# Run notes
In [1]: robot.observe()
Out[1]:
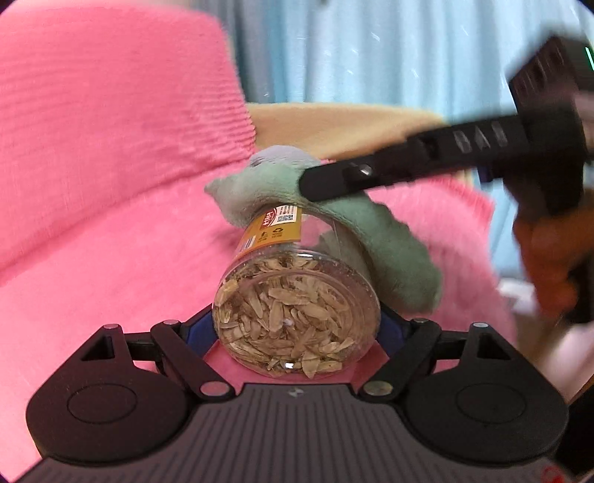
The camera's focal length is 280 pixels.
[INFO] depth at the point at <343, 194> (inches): 5.3
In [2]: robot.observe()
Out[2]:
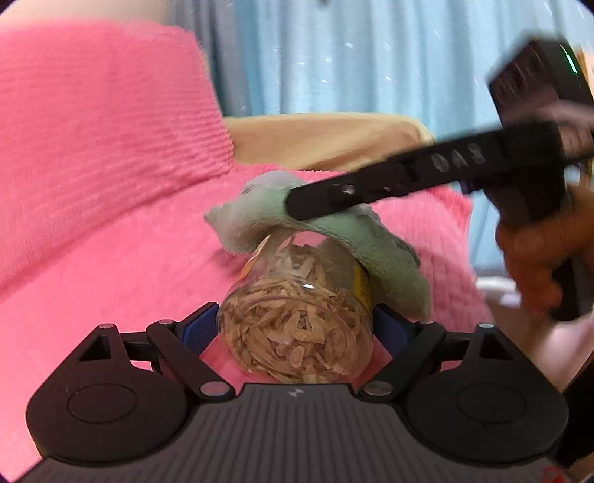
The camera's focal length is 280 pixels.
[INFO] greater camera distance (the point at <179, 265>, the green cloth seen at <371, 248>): point at <179, 265>
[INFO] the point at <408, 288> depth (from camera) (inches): 5.3
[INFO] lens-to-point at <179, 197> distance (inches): 21.1
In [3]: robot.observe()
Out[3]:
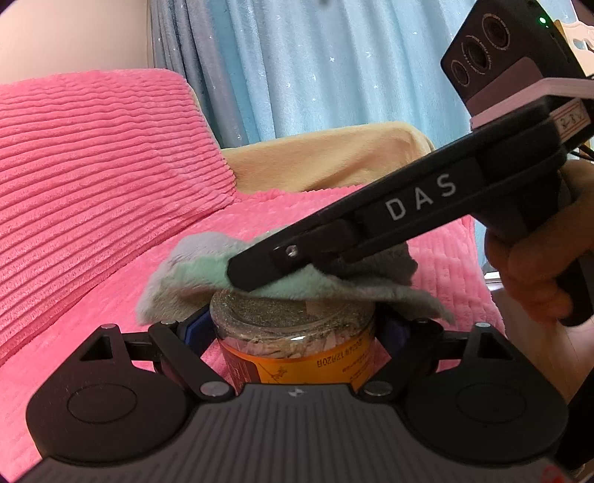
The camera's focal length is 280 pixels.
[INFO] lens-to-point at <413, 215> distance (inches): 3.1
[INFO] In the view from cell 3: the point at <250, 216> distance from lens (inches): 23.4
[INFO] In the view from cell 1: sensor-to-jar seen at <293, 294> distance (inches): 4.3
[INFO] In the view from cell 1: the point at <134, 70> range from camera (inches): 14.7
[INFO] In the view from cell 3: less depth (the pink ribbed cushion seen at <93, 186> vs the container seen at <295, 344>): container
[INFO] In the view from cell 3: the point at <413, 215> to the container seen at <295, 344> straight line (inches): 2.3
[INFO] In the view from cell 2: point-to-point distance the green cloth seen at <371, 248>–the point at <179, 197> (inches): 19.6
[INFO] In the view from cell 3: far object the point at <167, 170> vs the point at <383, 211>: point at <167, 170>
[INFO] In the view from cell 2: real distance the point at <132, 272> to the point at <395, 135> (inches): 24.2
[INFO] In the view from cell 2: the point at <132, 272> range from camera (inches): 11.1
